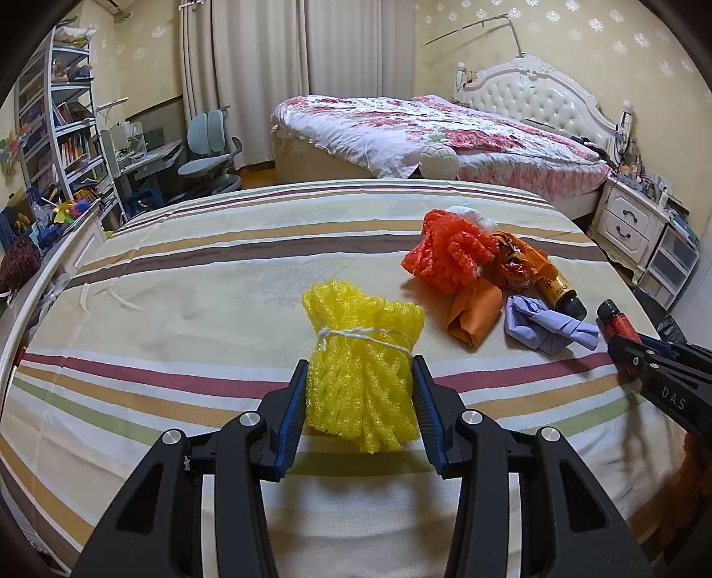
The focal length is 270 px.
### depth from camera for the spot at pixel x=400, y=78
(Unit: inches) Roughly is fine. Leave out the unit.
93

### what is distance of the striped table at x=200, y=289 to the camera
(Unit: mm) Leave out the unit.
205

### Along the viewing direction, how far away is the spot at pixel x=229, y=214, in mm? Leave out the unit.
310

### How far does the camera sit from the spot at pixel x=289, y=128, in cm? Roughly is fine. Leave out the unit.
125

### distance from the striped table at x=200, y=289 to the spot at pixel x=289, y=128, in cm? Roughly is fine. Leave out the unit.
142

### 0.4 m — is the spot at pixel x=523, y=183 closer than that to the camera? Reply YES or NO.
NO

